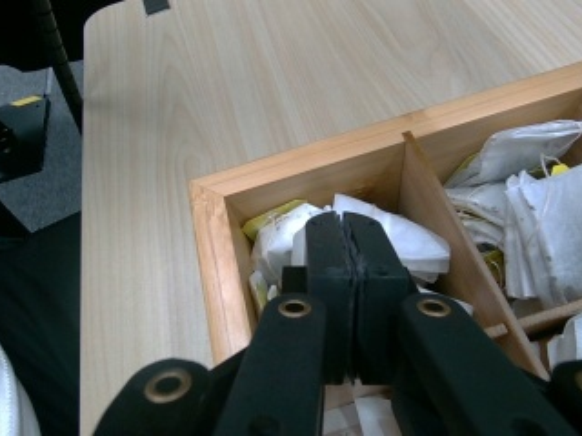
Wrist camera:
1. farther from camera: the point at (539,277) or the wooden tea box located at (213,238)?
the wooden tea box located at (213,238)
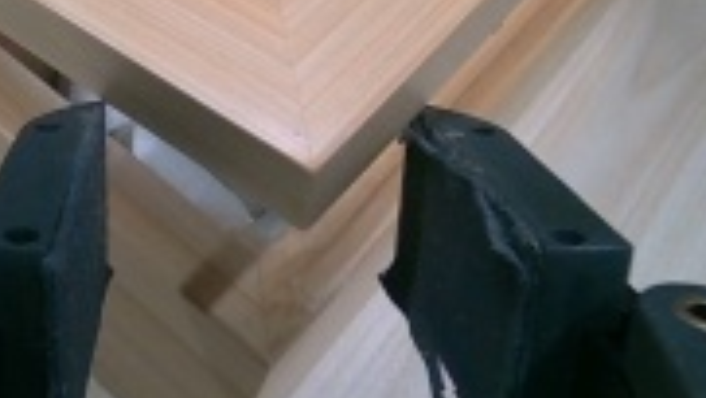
2. farther from camera: the point at (282,247) or the point at (364,5)?
the point at (282,247)
